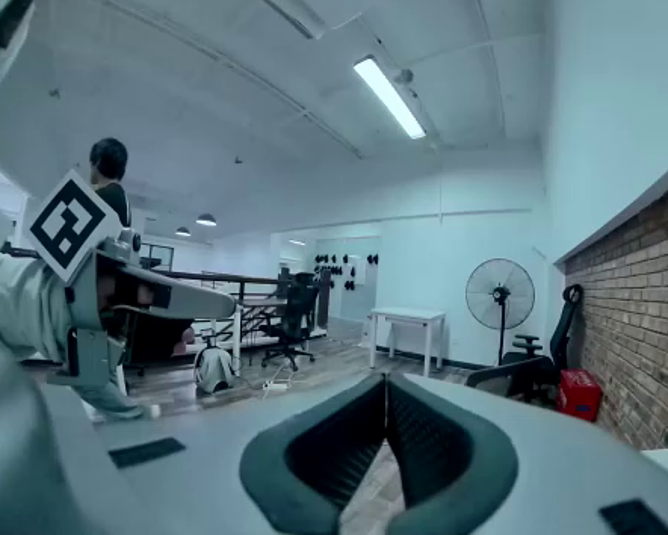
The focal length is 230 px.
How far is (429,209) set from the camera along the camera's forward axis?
292.7 centimetres

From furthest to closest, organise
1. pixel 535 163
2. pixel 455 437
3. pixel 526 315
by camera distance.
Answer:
pixel 535 163, pixel 526 315, pixel 455 437

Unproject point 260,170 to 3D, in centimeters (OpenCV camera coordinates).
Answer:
(-148.4, -186.2, 429.6)

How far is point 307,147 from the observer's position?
3557 mm

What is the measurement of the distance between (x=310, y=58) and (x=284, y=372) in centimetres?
326.2

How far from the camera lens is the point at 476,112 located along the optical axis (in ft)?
6.564

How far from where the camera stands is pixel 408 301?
10.189 feet

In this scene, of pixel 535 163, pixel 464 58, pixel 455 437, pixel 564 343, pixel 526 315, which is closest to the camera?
pixel 455 437

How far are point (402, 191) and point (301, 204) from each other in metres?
2.133

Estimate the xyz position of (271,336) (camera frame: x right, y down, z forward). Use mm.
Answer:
(-867, 926, 3115)

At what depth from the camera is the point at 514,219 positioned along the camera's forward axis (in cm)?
217.8

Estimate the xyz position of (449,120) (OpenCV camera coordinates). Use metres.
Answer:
(1.368, -1.876, 2.272)

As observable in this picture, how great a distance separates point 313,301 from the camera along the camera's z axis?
296.4 centimetres

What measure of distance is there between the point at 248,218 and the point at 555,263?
18.650 feet

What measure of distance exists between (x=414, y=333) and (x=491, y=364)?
44.95 inches

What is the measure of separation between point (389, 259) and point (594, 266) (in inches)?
102.82

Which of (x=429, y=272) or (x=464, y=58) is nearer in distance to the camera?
(x=464, y=58)

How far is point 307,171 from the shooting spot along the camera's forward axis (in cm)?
454.6

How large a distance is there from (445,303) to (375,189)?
6.831 feet

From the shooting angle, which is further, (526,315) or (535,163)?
(535,163)

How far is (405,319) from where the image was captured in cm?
252.6

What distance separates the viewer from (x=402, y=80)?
164.9cm

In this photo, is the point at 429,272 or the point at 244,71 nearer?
the point at 244,71
